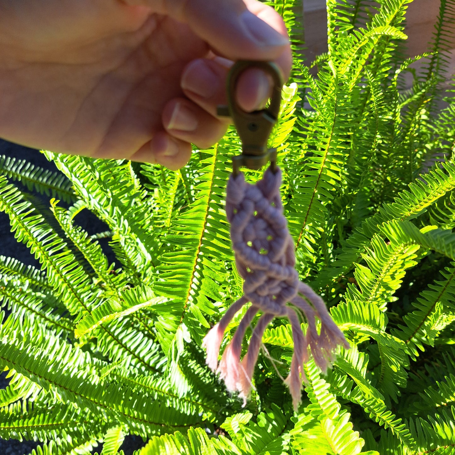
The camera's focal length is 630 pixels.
Estimate the distance that separates the macrame keychain at pixel (265, 257) and the frayed tassel end at pixel (326, 343).
Answer:
52 mm
I need to know which is nearer the camera, the macrame keychain at pixel (265, 257) or the fern frond at pixel (88, 250).
Answer:
the macrame keychain
hey which is further back, the metal clasp at pixel (254, 119) or the point at (332, 385)
Answer:
the point at (332, 385)
Estimate the distance from the camera to the frayed tassel end at pixel (326, 343).
Answer:
250 mm
